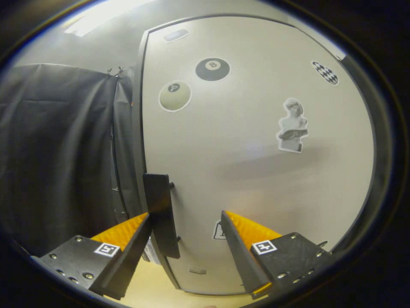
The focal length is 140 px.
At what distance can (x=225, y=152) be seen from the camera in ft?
0.525

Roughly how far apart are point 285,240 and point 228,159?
0.115m

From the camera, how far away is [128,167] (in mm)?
508

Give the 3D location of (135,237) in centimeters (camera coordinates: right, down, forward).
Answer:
(-5.7, 8.2, 8.7)

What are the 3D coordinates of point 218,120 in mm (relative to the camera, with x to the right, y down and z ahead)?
(17, -46, 162)

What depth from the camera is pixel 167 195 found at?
0.424ft

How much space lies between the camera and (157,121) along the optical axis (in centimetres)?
18.8

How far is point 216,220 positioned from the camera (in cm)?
16.3

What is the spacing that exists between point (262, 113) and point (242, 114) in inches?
0.92

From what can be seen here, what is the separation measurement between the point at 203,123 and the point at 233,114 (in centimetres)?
3.9

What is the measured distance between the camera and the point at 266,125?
145mm

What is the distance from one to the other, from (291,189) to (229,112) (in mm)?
127

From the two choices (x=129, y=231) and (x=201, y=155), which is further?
(x=201, y=155)

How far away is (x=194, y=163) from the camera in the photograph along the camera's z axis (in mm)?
172

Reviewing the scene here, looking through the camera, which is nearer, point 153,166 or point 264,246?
point 264,246

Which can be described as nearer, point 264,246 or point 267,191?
point 264,246

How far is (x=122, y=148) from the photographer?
1.679ft
